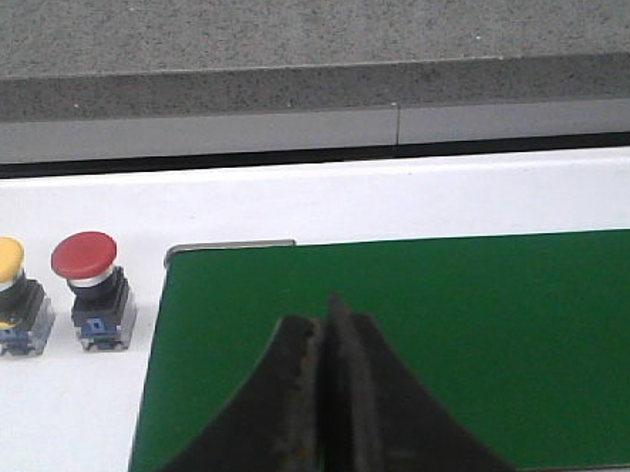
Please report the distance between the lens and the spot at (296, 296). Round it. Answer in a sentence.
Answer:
I'd say 16 inches.
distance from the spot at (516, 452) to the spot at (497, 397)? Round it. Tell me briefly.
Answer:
approx 1 inch
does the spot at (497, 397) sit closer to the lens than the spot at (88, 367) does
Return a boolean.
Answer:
True
